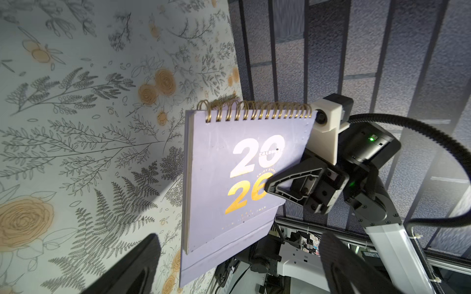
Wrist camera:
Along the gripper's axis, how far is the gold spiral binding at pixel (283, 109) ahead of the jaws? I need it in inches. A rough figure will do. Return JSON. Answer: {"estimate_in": 4}
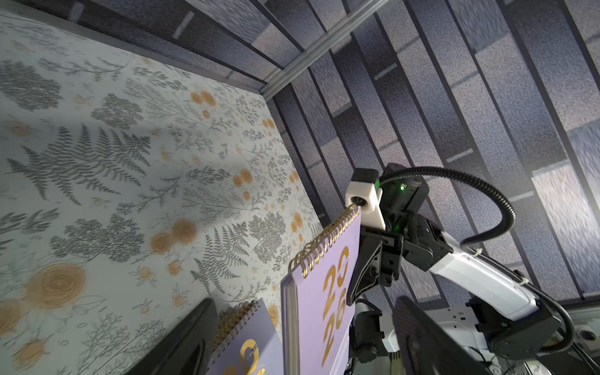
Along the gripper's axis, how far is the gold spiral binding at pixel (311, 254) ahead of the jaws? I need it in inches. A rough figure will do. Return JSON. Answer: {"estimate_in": 2}
